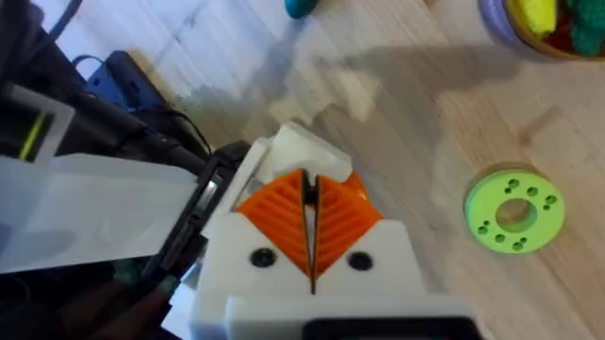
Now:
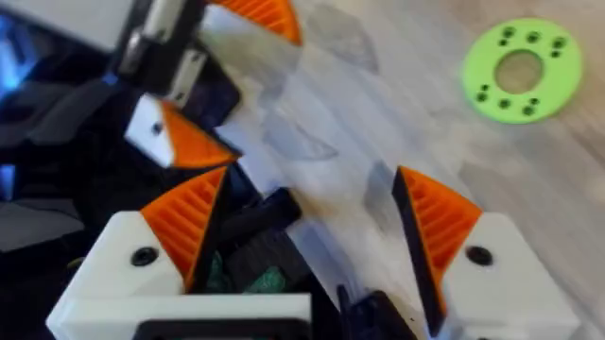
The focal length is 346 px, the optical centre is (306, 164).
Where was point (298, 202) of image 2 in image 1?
hidden
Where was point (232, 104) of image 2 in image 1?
hidden
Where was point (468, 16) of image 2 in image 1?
[476, 151]
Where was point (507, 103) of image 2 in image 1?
[501, 237]
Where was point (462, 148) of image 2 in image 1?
[454, 258]
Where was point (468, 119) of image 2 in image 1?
[462, 236]
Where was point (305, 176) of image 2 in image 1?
hidden
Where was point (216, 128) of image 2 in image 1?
hidden
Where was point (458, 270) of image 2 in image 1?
on the gripper
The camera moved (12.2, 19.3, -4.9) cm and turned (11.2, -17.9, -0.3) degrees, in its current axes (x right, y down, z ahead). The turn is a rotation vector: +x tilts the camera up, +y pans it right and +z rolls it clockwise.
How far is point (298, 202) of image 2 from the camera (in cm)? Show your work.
Match in image 1: hidden, so can't triangulate
Estimated depth ≈ 44.6 cm
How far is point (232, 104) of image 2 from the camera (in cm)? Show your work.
Match in image 1: hidden, so can't triangulate
Estimated depth ≈ 46.4 cm
